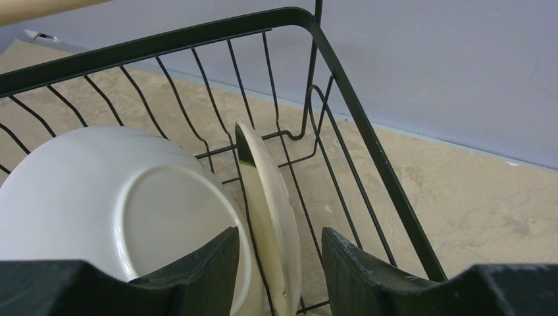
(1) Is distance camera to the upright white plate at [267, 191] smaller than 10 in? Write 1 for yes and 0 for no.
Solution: 1
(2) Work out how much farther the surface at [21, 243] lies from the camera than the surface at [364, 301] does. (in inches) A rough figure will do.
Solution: 2 in.
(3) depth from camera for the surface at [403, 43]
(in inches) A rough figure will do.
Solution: 10 in.
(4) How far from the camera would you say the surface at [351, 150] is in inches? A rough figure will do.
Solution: 13 in.
